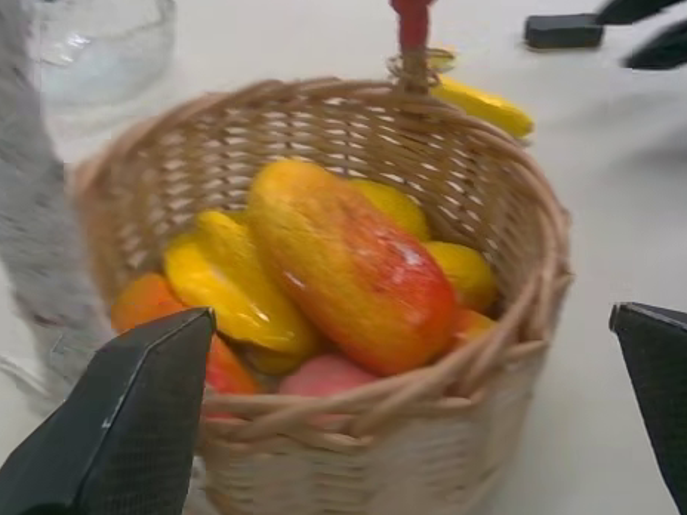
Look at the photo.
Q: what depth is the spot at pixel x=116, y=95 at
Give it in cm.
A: 51.9 centimeters.
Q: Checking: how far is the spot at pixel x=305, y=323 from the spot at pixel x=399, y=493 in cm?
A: I'd say 8.0 centimeters.
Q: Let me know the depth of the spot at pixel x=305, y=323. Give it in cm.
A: Looks like 23.8 centimeters.
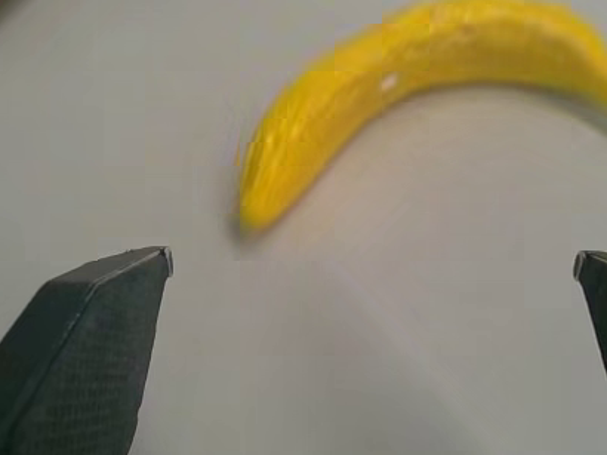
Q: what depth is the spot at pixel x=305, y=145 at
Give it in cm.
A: 17.9 centimeters.
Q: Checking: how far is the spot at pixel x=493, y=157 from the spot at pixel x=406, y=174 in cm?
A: I'd say 3.3 centimeters.
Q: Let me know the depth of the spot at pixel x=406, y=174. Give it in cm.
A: Looks like 20.5 centimeters.
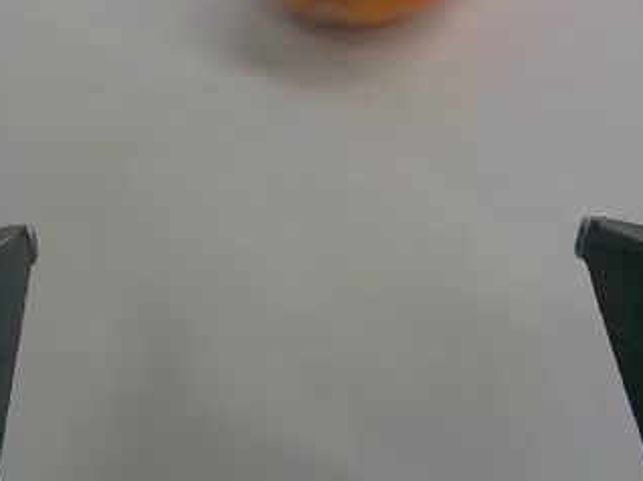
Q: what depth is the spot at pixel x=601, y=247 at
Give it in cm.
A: 10.3 centimeters.
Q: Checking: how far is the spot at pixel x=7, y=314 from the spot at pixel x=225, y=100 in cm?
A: I'd say 13.1 centimeters.
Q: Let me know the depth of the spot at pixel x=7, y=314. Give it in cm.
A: Looks like 8.9 centimeters.
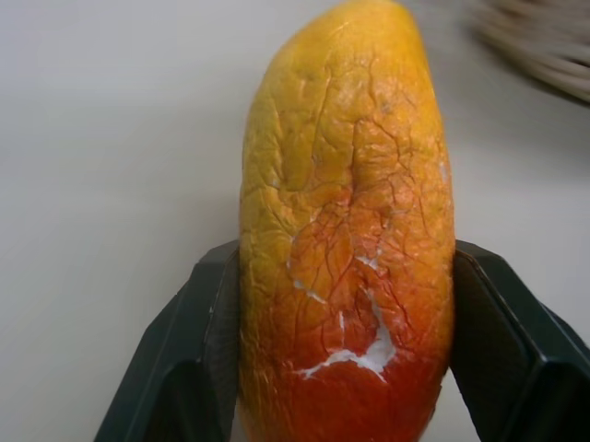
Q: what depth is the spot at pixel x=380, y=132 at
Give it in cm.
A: 7.3 centimeters.
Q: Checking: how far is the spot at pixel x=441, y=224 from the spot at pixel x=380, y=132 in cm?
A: I'd say 2.2 centimeters.
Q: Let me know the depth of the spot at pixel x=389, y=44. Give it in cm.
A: Looks like 7.8 centimeters.
